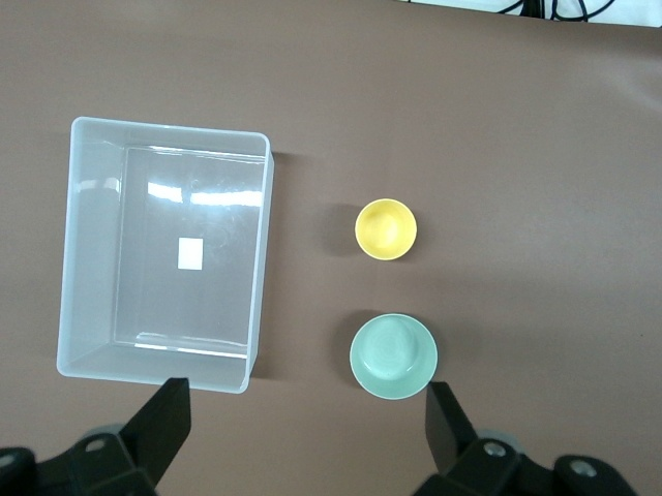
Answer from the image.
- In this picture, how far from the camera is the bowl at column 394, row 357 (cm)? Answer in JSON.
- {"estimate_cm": 59.5}
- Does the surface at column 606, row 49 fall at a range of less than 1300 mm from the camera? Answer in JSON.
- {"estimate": true}
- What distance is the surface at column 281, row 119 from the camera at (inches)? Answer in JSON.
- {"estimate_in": 22.9}
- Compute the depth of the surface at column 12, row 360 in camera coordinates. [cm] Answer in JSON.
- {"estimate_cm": 59.7}
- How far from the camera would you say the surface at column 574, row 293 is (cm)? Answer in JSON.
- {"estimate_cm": 59.2}
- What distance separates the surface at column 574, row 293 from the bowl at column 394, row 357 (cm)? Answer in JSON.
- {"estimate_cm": 28.4}
